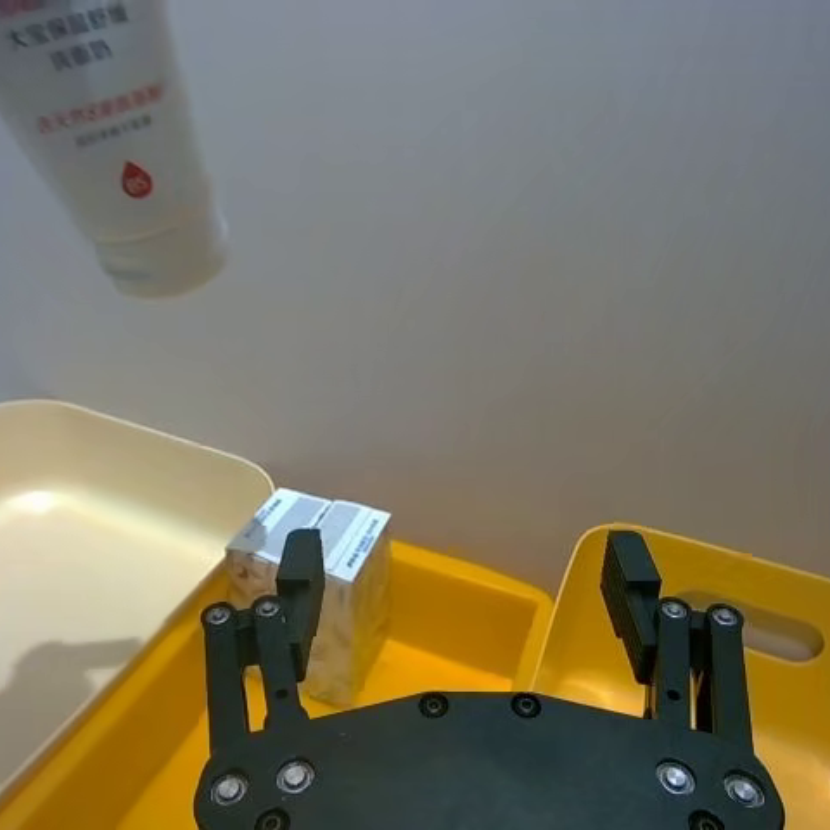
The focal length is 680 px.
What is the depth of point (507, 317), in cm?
35.8
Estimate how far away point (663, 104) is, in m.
0.29
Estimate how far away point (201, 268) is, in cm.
24.2
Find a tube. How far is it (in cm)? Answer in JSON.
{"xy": [80, 76], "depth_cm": 18.7}
